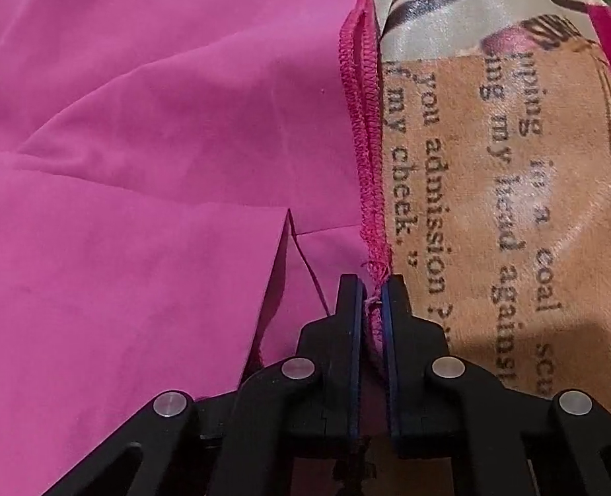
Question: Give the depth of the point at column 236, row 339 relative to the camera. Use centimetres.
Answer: 11.1 cm.

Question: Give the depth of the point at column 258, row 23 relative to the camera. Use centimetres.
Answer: 13.5 cm.

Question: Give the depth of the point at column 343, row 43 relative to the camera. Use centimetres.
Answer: 11.9 cm.

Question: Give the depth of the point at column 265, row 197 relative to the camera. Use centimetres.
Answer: 12.6 cm.

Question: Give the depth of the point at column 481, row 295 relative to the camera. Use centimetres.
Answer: 10.6 cm.

